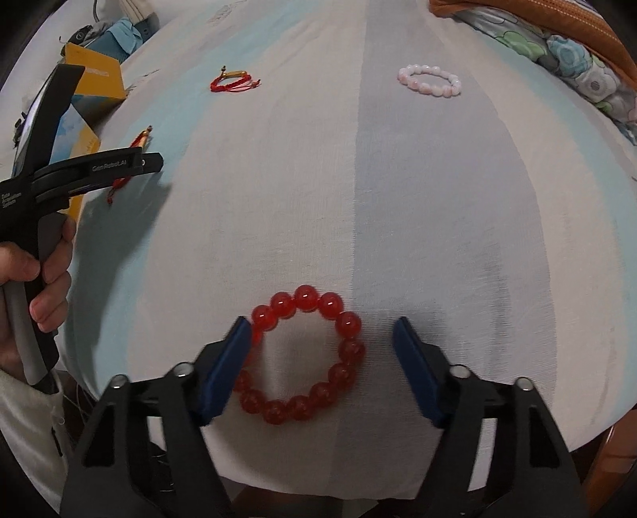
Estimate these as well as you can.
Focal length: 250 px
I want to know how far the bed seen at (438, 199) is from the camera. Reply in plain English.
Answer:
It's about 14.4 centimeters away.
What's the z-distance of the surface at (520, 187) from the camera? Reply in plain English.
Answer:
Somewhere near 14.2 centimeters.
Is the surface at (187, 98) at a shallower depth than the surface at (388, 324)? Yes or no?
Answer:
no
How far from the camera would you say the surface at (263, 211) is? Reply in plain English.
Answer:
Around 15.1 centimeters.
